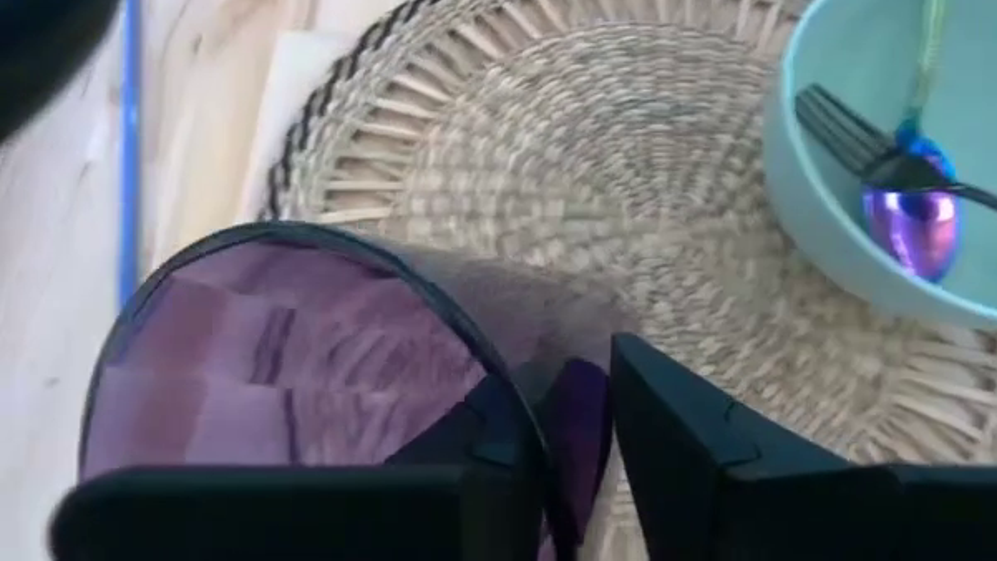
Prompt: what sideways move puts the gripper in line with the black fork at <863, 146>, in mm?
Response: right: 133

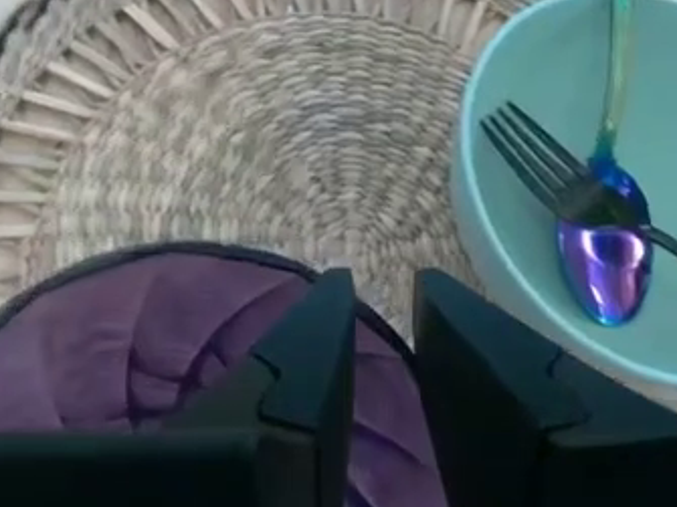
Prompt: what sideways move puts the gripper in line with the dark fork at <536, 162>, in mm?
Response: right: 76

